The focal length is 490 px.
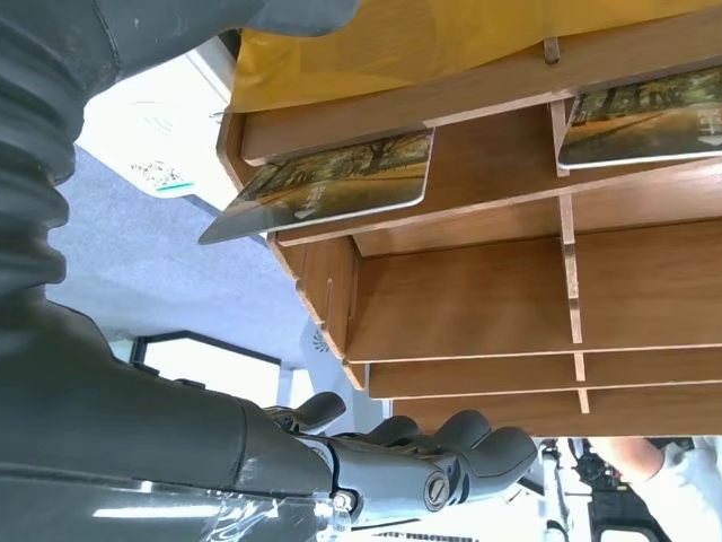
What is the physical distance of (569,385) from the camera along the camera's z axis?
0.570ft

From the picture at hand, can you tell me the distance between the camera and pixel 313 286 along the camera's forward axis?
0.609 feet

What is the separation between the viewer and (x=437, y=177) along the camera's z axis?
5.61 inches

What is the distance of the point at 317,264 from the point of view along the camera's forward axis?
19.0 centimetres

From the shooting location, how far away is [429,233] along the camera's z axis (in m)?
0.204

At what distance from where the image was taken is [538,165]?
5.13 inches

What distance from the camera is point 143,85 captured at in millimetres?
166
